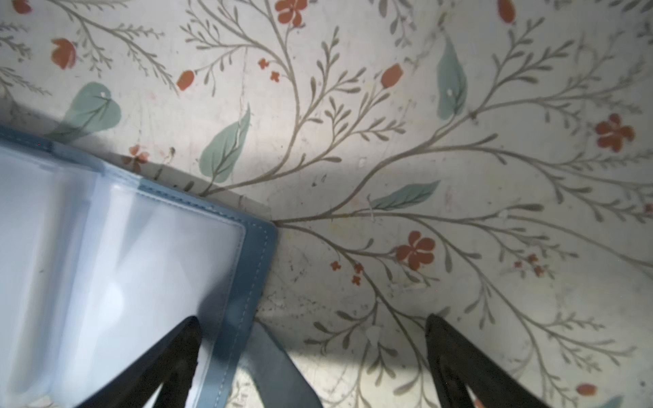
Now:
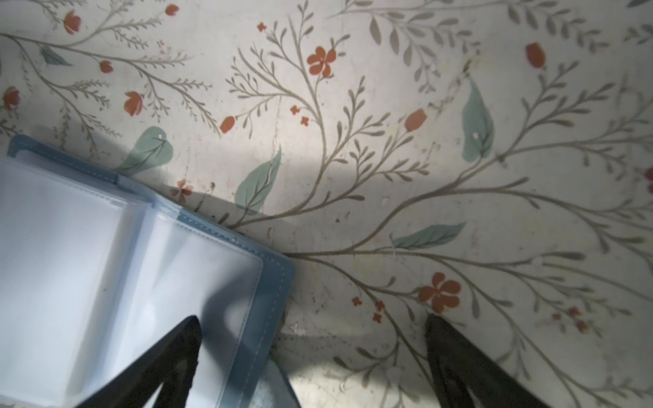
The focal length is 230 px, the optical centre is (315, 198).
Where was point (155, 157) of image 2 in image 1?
[99, 120]
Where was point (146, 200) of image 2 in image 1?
[93, 169]
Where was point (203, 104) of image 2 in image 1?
[154, 56]
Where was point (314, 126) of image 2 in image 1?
[285, 82]
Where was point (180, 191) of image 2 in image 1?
[133, 159]
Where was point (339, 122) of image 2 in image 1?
[312, 78]
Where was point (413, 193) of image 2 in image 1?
[390, 153]
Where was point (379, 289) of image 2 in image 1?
[357, 252]
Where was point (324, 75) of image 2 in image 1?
[295, 25]
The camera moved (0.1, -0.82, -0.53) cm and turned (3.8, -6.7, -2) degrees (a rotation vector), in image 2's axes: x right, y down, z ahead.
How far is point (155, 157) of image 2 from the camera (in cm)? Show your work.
Match in image 1: (99, 120)
Lens distortion: small
Corrected for the turn = (99, 120) rotated by (-3.8, 6.7, 2) degrees = (150, 137)
Shift in y = 137 - 157 = -20 px
Pixels from centre = 137 - 198 = -61 px
Depth = (focal length * move down - pixels from centre * move ahead) / shift = (230 * (-0.82) - (-61) * (-0.53)) / (-20) = (-188.6 - 32.33) / (-20) = -220.93 / (-20) = 11.0 cm
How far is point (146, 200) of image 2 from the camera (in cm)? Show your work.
Match in image 1: (93, 169)
Lens distortion: small
Corrected for the turn = (93, 169) rotated by (-3.8, 6.7, 2) degrees = (142, 180)
Shift in y = 180 - 200 = -20 px
Pixels from centre = 180 - 198 = -18 px
Depth = (focal length * move down - pixels from centre * move ahead) / shift = (230 * (-0.82) - (-18) * (-0.53)) / (-20) = (-188.6 - 9.54) / (-20) = -198.14 / (-20) = 9.9 cm
